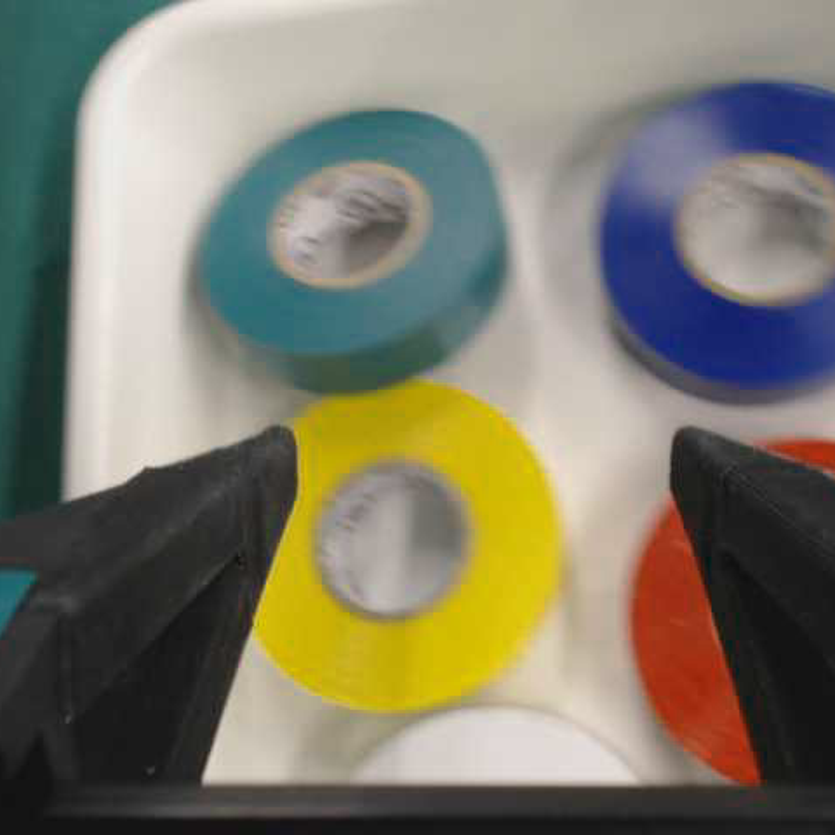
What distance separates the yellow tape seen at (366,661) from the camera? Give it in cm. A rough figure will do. Depth: 24 cm.
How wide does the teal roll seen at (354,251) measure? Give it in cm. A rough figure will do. Somewhere near 7 cm.
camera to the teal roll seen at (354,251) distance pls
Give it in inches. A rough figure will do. Roughly 10 in from the viewpoint.
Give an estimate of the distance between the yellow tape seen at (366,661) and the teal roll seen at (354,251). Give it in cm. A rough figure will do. Estimated: 9 cm.
